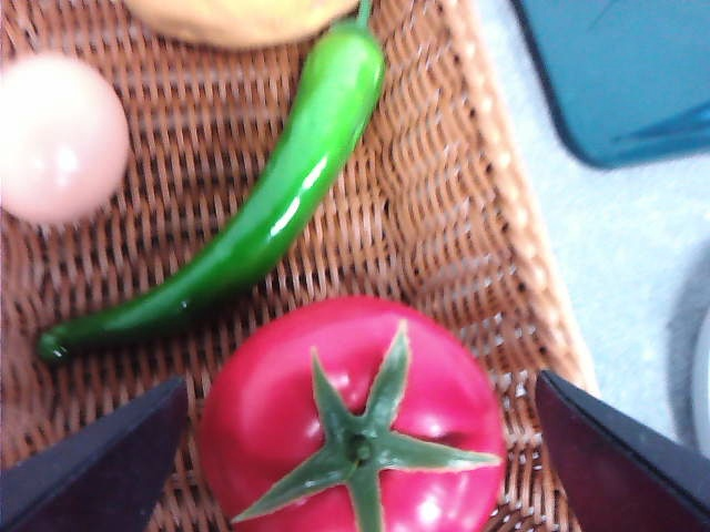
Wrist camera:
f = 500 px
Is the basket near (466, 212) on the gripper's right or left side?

right

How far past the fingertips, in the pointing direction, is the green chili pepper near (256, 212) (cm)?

6.6 cm

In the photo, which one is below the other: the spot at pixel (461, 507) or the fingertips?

the spot at pixel (461, 507)

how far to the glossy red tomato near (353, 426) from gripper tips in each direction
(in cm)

left 0.3 cm, down 0.7 cm, back 0.6 cm

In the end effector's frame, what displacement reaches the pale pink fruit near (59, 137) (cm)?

left 9.5 cm, up 5.3 cm, forward 5.6 cm

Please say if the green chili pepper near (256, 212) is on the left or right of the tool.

left

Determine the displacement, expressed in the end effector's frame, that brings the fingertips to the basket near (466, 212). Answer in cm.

right 3.6 cm, up 2.6 cm, forward 7.0 cm

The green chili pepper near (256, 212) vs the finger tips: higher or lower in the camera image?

higher

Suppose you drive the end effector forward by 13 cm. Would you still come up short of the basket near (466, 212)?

nope

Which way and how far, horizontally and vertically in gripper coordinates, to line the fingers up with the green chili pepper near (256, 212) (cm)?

left 3.8 cm, up 2.7 cm

